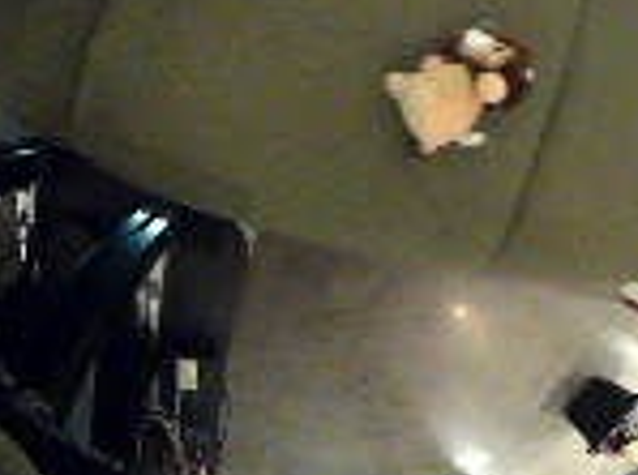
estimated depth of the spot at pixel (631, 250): 450 millimetres
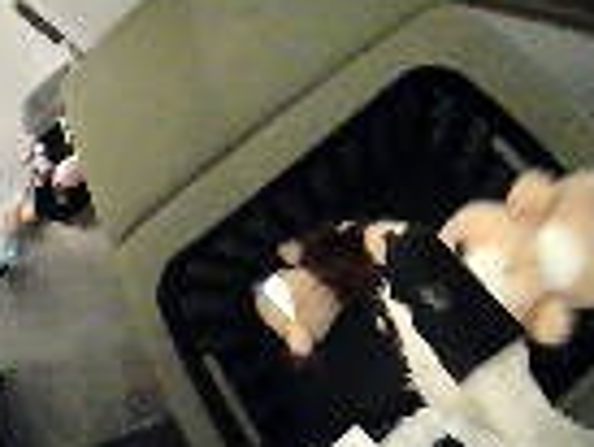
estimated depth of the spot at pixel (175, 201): 500 millimetres
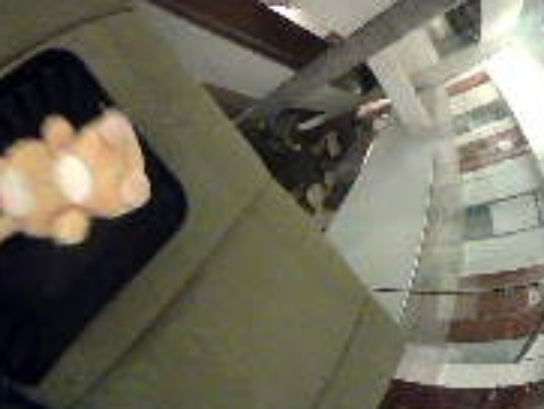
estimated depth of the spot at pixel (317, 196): 5336 millimetres
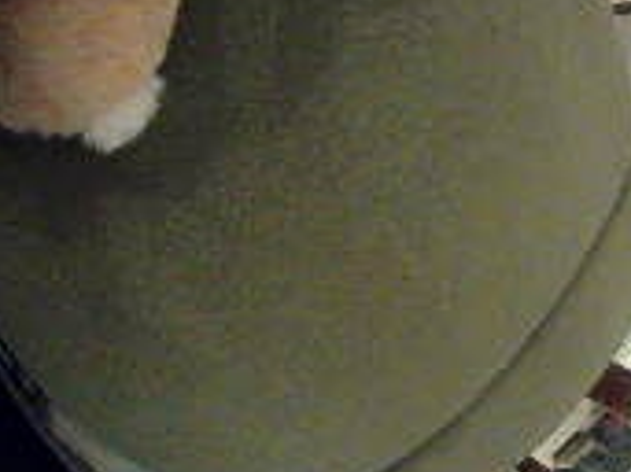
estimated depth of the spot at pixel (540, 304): 211 millimetres
